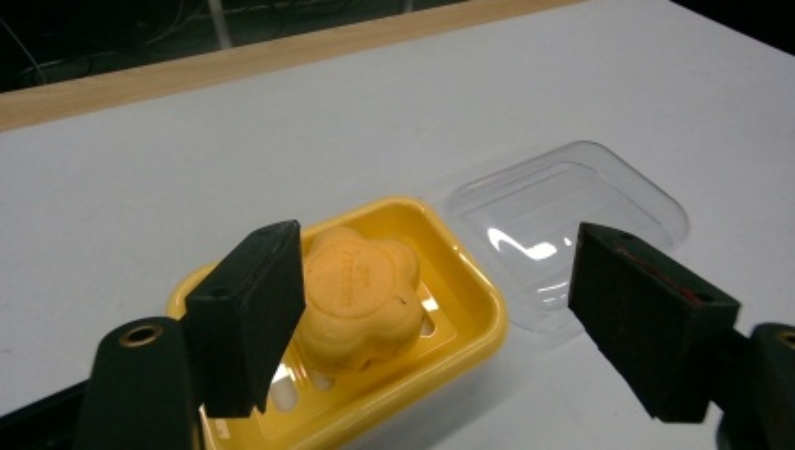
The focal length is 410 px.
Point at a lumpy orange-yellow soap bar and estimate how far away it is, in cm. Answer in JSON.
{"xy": [360, 325], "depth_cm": 15.6}
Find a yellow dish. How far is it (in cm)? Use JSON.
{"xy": [368, 398], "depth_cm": 14.8}
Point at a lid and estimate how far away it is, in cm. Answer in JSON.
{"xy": [514, 212], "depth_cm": 25.8}
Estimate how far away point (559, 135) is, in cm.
31.2
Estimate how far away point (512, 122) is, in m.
0.319
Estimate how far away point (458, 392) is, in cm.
18.6
